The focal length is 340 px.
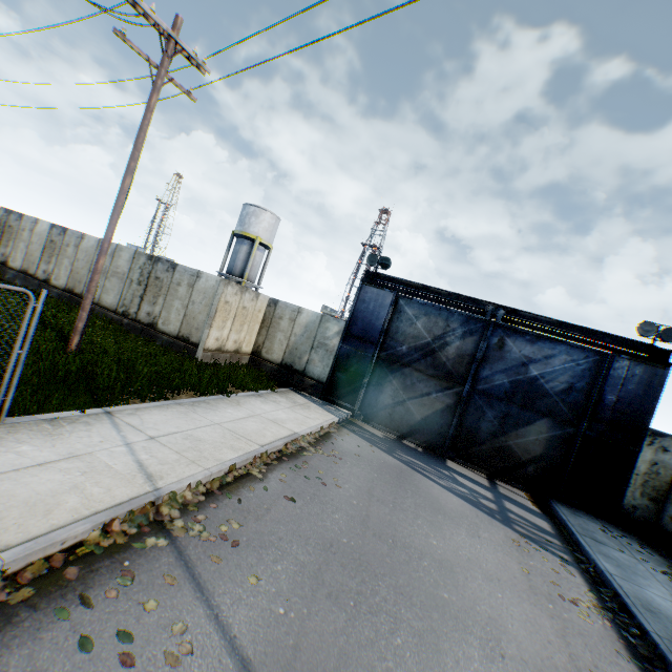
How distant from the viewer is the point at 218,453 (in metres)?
6.78

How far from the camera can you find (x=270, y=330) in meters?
16.0

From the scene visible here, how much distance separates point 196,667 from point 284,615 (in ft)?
3.53

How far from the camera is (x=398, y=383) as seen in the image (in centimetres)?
1393

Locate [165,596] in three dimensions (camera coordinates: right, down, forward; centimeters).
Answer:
(-183, 280, 361)

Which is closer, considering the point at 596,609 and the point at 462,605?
the point at 462,605

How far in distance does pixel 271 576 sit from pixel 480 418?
34.8 ft

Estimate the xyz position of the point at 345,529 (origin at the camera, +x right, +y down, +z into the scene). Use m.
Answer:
(0.18, 3.45, 5.99)

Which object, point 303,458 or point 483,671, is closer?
point 483,671

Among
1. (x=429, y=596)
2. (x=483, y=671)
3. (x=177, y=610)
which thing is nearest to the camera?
(x=177, y=610)

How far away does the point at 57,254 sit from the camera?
54.3 ft

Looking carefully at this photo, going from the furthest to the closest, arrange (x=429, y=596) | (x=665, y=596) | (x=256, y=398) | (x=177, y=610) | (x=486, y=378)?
(x=486, y=378), (x=256, y=398), (x=665, y=596), (x=429, y=596), (x=177, y=610)

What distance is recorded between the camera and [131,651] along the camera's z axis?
118 inches

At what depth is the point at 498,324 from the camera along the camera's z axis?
13.0 metres

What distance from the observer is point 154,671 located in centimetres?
291

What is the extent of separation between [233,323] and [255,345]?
214cm

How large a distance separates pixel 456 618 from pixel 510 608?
4.36 feet

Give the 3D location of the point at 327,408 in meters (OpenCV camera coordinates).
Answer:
(-0.36, 2.94, 13.55)

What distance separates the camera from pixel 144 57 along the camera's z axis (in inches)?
350

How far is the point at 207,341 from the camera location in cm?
1326

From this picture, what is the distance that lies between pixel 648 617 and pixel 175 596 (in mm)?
8151

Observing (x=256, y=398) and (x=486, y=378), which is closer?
(x=256, y=398)

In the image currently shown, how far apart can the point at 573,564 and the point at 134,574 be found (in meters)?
9.03
